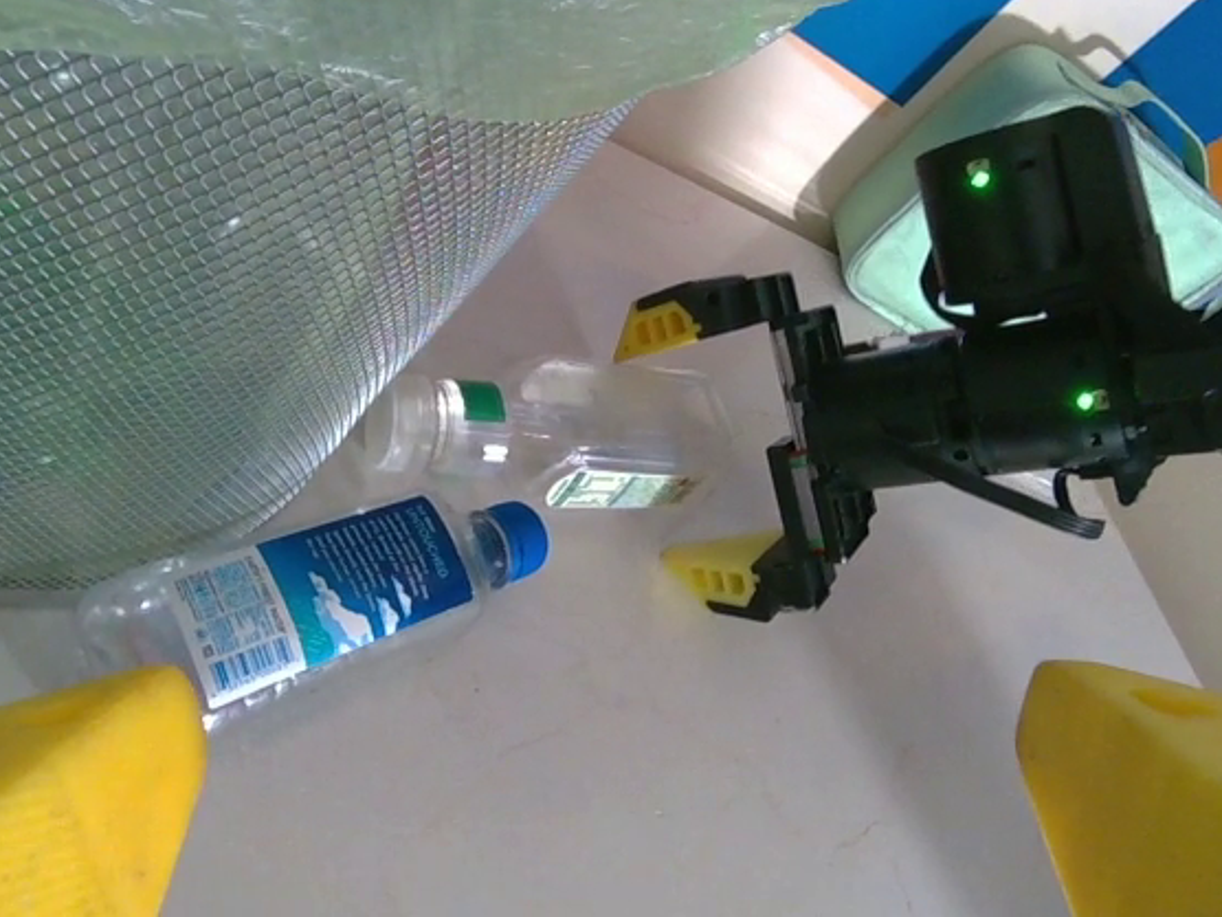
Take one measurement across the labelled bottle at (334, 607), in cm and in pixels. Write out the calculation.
Real size ≈ 15.5 cm
Edges: (91, 668), (546, 555)
Size in pixels = √((546 - 91)² + (668 - 555)²) = 469 px
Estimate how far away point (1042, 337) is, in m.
0.295
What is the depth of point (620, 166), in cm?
64.1
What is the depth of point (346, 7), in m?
0.116
